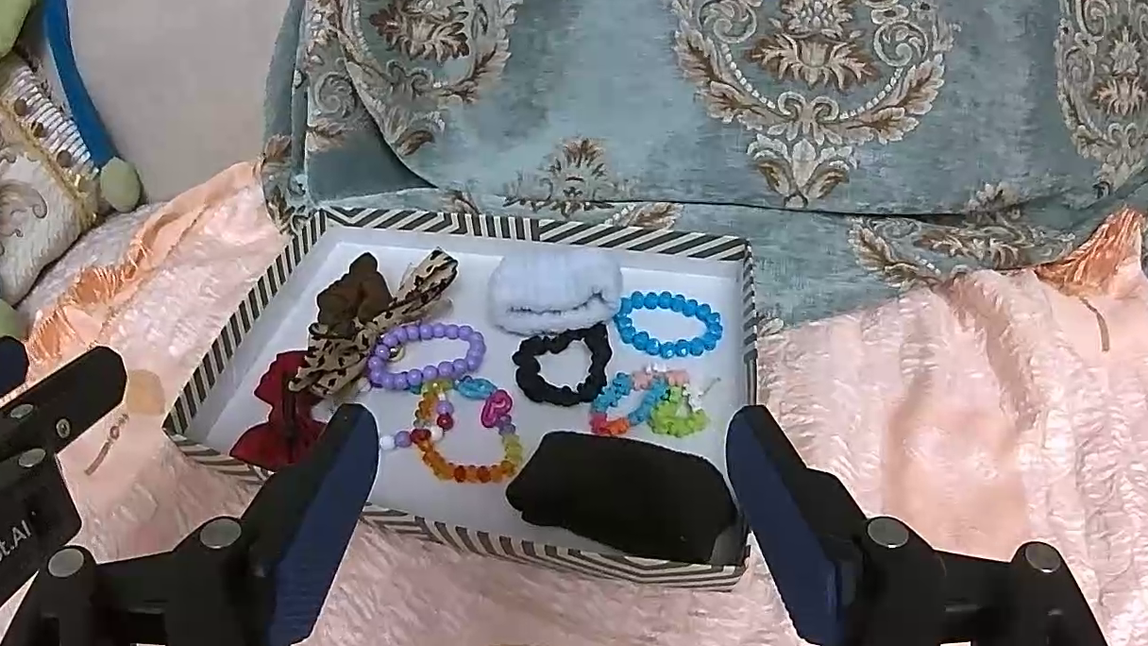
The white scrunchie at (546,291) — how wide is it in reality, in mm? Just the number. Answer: 56
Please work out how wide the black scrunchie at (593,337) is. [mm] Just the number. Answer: 57
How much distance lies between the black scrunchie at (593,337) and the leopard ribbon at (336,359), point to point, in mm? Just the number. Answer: 155
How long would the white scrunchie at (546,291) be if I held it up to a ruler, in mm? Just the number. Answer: 82
